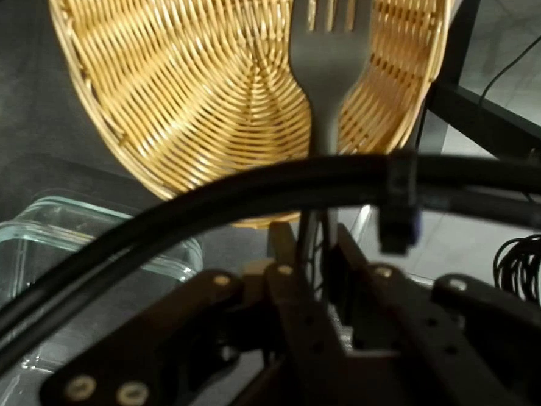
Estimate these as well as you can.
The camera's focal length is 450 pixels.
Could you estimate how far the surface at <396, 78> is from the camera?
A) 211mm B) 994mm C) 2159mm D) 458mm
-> A
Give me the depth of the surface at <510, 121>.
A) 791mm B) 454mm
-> A
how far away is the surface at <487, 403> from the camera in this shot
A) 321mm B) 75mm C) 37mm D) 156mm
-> B
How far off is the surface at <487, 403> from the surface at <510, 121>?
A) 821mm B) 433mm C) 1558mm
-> A
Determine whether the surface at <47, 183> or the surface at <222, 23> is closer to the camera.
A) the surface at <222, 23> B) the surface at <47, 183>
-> A
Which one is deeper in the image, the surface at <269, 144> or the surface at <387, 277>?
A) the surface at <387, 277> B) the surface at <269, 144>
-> B
